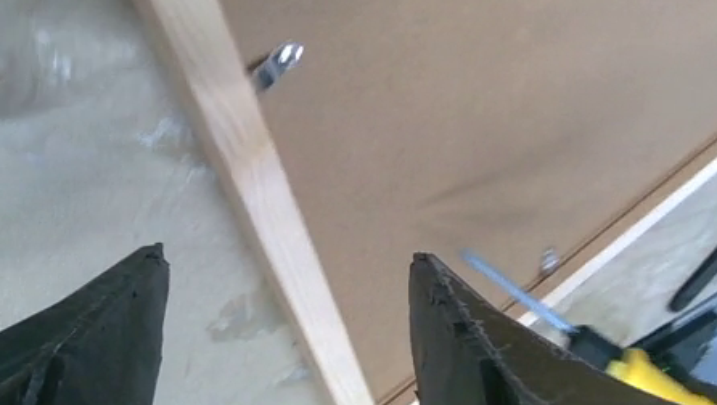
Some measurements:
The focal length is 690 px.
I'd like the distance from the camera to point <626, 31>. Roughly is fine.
Around 28 cm.

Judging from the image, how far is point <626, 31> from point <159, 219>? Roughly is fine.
About 20 cm.

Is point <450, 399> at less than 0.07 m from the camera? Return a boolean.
false

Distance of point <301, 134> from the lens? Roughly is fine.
Its depth is about 22 cm.

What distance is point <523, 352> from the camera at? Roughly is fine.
I'd estimate 9 cm.

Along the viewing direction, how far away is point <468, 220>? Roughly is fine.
The depth is 30 cm.

